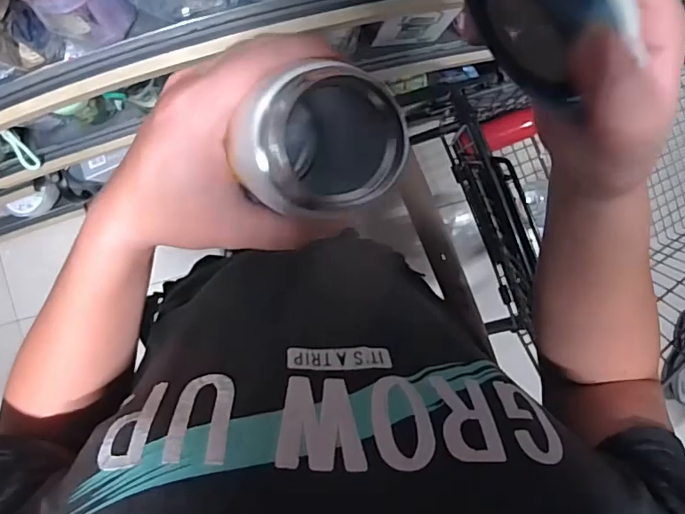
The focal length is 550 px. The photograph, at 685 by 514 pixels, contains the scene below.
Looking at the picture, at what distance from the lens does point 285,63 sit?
0.711 ft

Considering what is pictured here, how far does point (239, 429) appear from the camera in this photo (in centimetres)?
22.8

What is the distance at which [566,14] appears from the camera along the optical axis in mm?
141

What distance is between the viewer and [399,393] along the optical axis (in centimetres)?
26.1

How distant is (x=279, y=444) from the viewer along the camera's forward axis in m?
0.225

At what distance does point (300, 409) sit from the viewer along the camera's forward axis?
248 mm

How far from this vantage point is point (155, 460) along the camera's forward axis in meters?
0.205

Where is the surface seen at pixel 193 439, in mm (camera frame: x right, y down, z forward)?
(-62, 78, 217)

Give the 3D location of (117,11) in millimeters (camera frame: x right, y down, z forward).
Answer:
(-205, -230, 442)

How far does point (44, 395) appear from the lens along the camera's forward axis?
11.98 inches

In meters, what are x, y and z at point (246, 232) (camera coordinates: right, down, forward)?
(-0.045, -0.012, 0.254)

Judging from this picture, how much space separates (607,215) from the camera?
0.764ft
